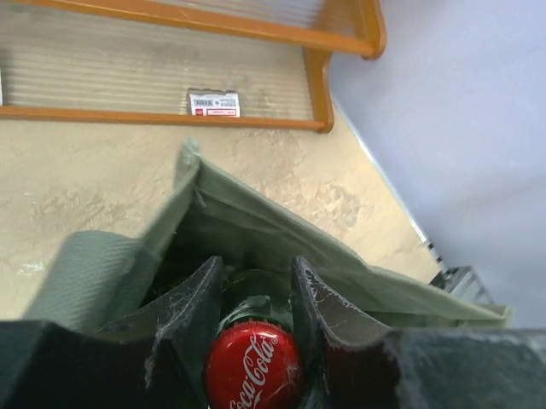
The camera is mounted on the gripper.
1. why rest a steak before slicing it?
Resting lets the juices settle so less runs out when you cut it.
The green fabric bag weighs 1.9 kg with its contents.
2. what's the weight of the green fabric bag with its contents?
It weighs 1.9 kg with its contents.
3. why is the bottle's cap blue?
it's not blue, it's red
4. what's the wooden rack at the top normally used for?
holding or displaying items
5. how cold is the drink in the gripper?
can't tell from a photo
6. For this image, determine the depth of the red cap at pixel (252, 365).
8.9 centimetres.
